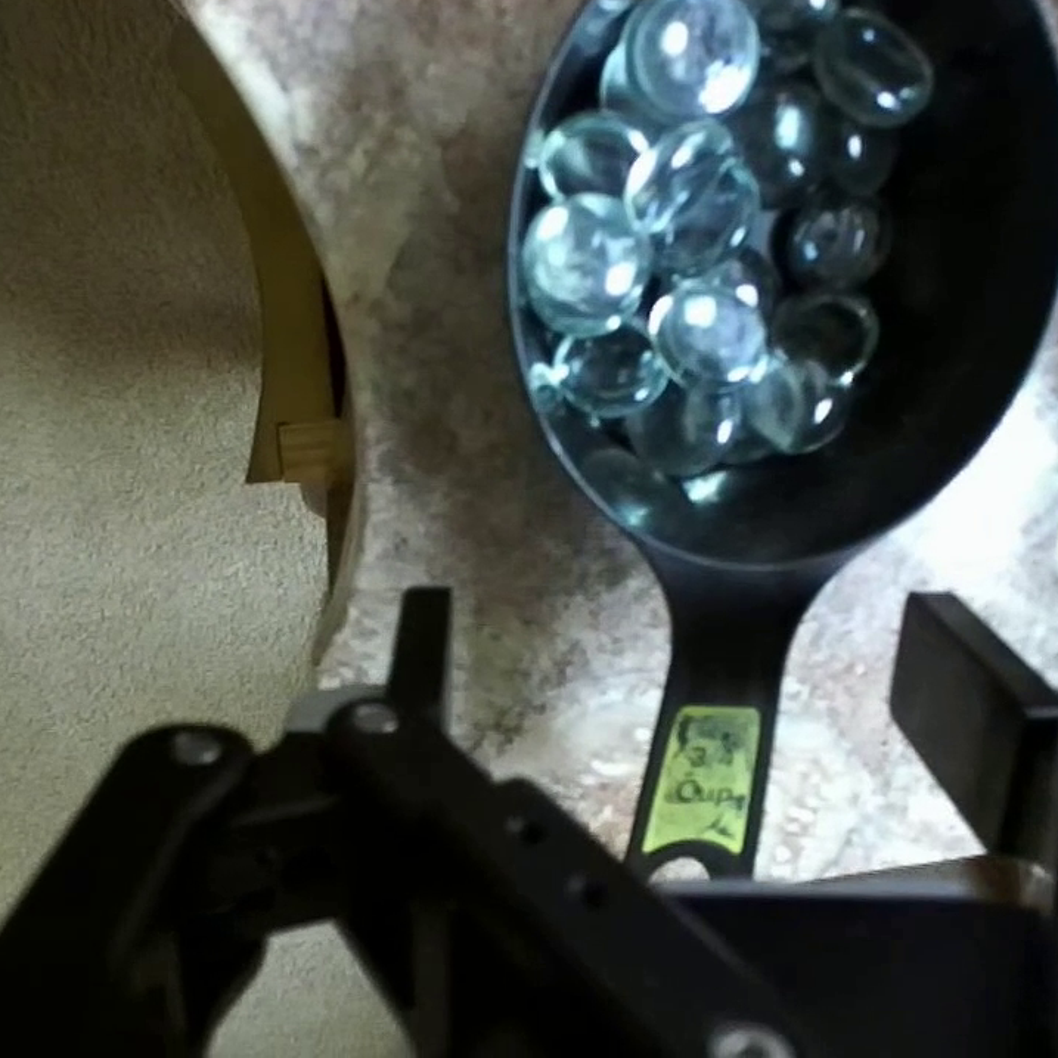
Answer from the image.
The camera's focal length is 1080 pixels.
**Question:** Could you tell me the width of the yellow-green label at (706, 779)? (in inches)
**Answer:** 0.6 in

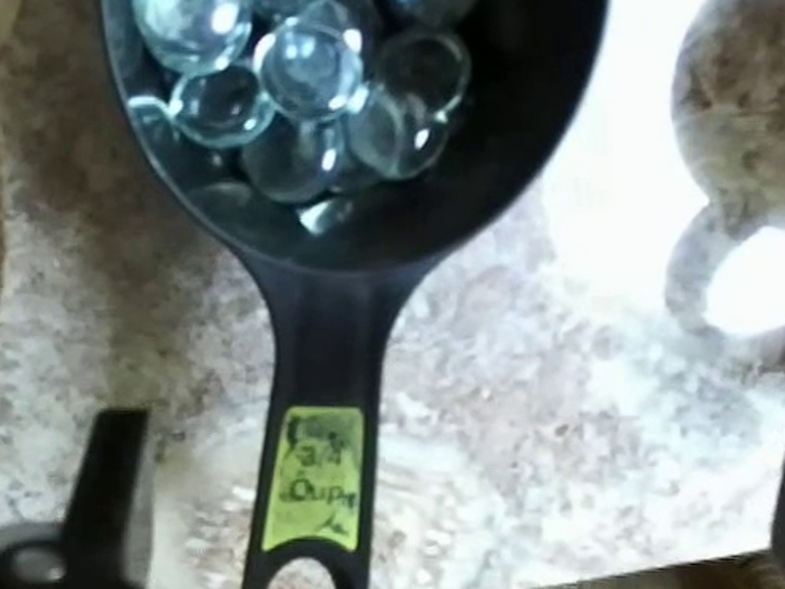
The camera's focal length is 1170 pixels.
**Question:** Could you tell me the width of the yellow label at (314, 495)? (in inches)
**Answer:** 0.6 in

